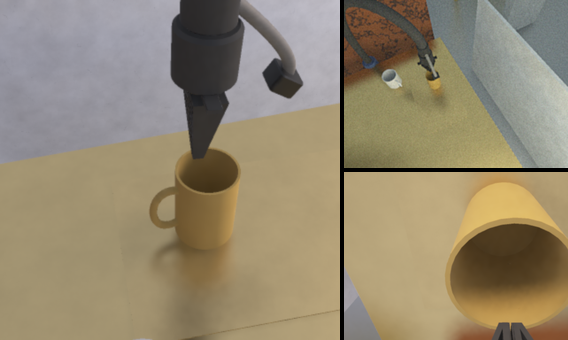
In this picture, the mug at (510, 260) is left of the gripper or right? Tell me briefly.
Should be right.
